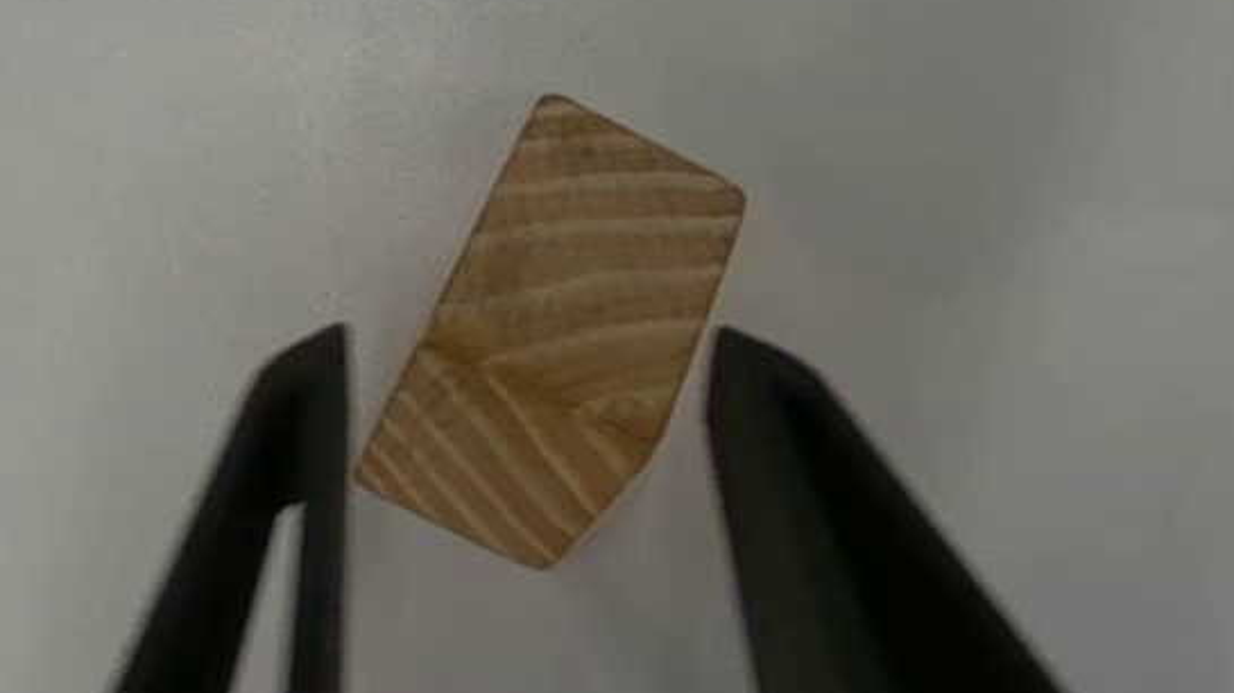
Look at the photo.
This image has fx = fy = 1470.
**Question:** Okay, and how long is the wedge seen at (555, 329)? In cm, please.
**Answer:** 4.7 cm

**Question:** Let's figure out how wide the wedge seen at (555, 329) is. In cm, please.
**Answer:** 2.5 cm

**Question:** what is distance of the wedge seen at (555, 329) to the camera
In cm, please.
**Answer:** 14.1 cm

